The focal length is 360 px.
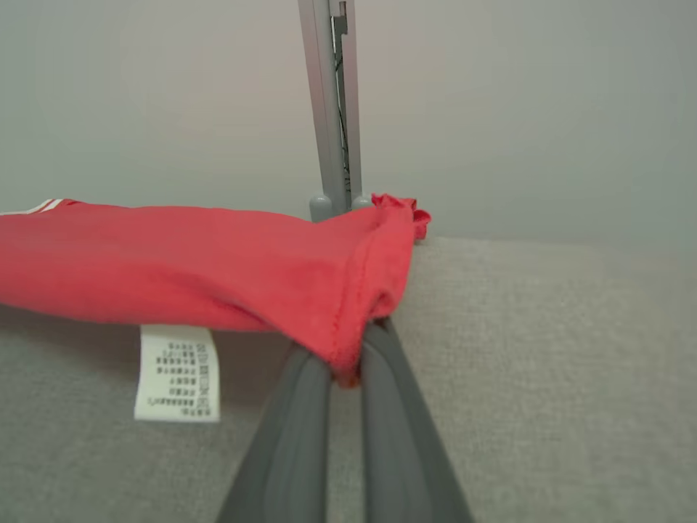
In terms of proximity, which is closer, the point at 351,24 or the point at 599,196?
the point at 351,24

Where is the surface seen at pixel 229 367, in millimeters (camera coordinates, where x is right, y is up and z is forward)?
(-62, -55, 182)

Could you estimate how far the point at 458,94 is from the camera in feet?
1.429

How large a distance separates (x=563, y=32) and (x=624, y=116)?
0.129 meters

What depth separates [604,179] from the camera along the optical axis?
1.509ft

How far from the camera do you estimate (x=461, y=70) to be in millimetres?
418

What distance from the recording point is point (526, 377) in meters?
0.172

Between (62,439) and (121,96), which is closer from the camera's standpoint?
(62,439)

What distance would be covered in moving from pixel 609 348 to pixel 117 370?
0.261 meters

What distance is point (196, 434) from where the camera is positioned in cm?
15.6

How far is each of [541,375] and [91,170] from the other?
761mm

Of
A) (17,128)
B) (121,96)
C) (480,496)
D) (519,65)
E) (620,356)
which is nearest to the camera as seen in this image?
(480,496)

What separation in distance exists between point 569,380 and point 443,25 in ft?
1.300

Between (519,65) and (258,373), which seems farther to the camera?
(519,65)

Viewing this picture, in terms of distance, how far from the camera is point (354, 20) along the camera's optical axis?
16.11 inches

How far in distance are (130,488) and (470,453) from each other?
0.139m

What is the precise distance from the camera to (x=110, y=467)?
0.146m

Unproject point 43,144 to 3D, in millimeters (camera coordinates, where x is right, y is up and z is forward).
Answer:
(-548, 211, 614)

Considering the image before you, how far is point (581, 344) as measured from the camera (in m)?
0.187

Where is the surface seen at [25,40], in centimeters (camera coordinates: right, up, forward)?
(-48.2, 32.9, 49.5)

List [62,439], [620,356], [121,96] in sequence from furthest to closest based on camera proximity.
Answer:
[121,96], [620,356], [62,439]

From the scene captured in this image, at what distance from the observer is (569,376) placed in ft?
0.564

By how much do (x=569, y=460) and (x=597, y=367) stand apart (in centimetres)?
5.7
